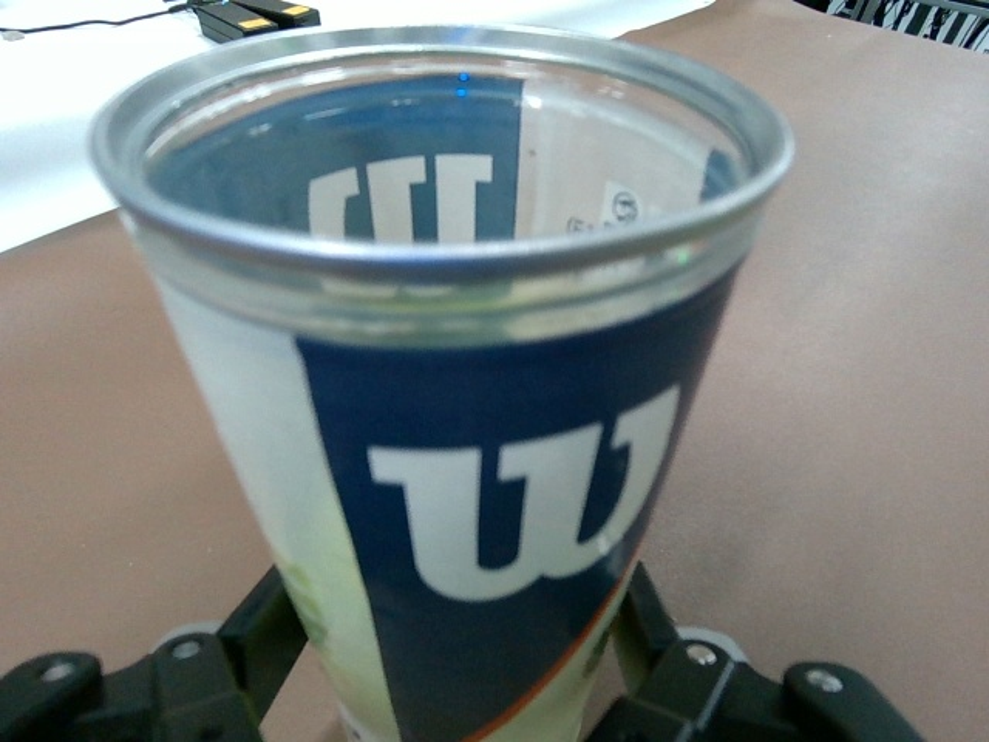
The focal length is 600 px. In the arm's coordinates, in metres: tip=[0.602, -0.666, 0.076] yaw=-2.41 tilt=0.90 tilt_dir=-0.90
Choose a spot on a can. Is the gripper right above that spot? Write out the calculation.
Can: pixel (465, 387)
Where the gripper would land: (457, 699)
Error right in the image: about -0.001 m
Error up in the image: about -0.022 m, ignoring height (the point only appears above the landing spot because of the viewpoint)
Image right, in the arm's axes = (cos(yaw), sin(yaw)) = (cos(-2.41), sin(-2.41)) = (-0.744, -0.668)
Image up, in the arm's axes = (-sin(yaw), cos(yaw)) = (0.668, -0.744)
Move = error right * image right + error up * image up = -0.001 * (-0.744, -0.668) + (-0.022) * (0.668, -0.744) = (-0.014, 0.017) m
New position = tip + move = (0.602, -0.666) + (-0.014, 0.017) = (0.588, -0.649) m
Distance to move = sqrt((-0.014)^2 + 0.017^2) = 0.022 m
Lined up (within 0.02 m)? 0.022 >= 0.02, so no
